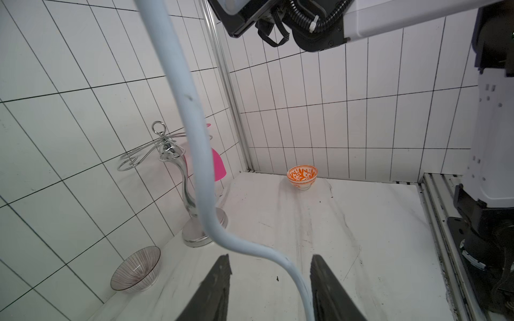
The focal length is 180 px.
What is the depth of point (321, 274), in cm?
7.9
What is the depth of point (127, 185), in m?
0.456
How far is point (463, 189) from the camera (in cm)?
35.4
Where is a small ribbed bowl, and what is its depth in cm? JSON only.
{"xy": [134, 276], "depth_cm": 46.2}
